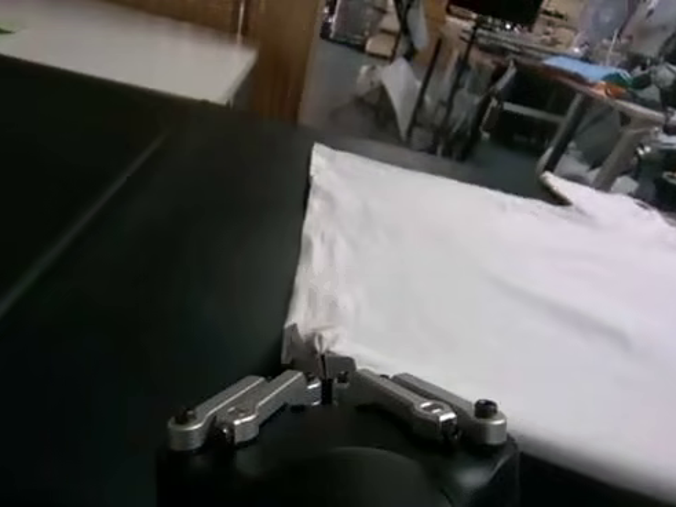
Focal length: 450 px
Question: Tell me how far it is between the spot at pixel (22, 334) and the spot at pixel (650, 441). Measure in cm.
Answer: 39.8 centimetres

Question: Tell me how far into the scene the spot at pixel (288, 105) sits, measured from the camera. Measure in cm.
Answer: 113.0 centimetres

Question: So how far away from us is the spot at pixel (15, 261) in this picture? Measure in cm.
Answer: 30.1 centimetres

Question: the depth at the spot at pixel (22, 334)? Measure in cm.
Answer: 25.5 centimetres

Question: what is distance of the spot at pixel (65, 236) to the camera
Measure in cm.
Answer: 33.6 centimetres

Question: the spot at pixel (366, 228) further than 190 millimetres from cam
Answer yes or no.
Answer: yes

